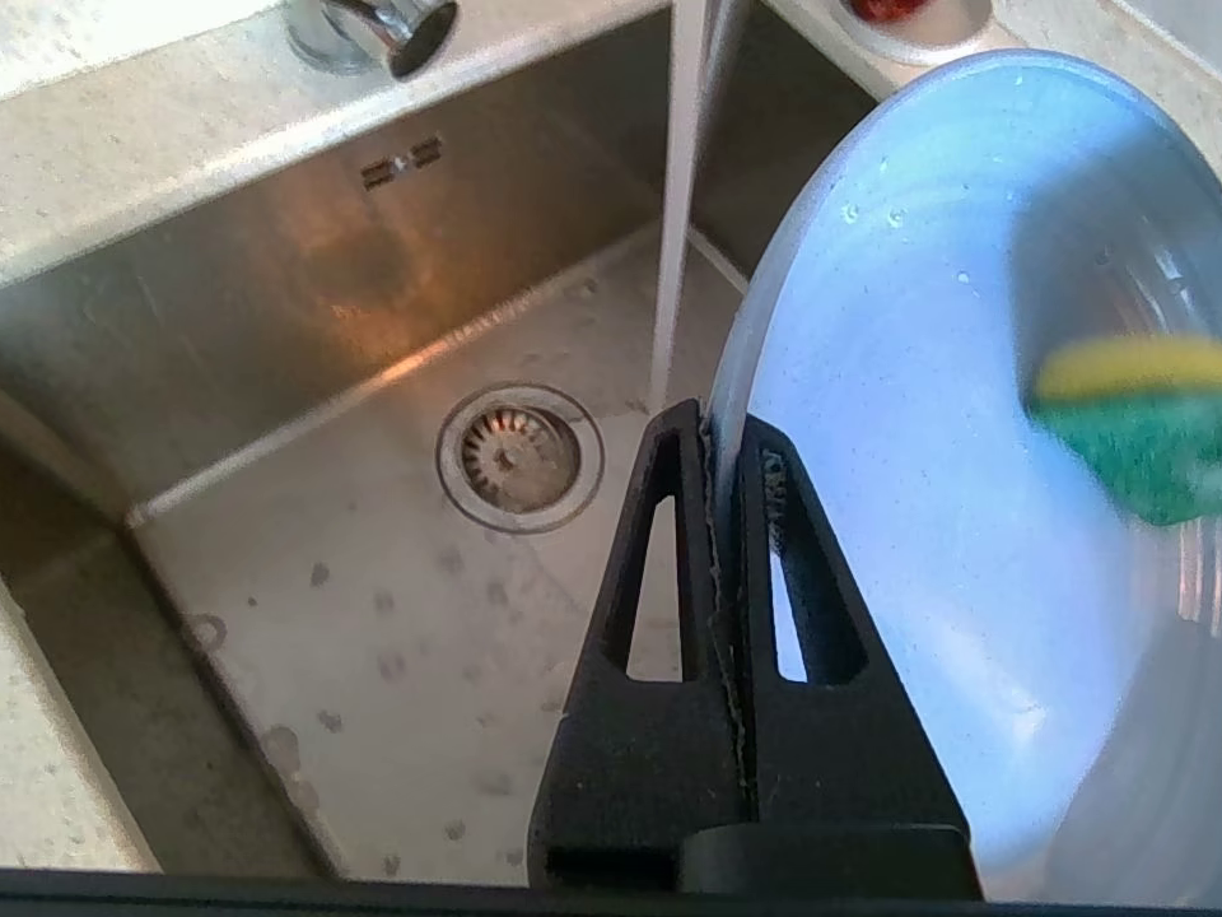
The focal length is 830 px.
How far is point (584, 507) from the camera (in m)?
0.593
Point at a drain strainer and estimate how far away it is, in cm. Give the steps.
Pixel: (519, 441)
Edges: (437, 459), (602, 459)
Size in the image = 602 − 437 = 165 px
Physical size ≈ 12.0 cm
Distance = focal length × physical size ÷ size in the image = 830 × 12.0 ÷ 165 = 60.4 cm
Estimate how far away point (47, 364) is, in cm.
43.1
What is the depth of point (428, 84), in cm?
45.7
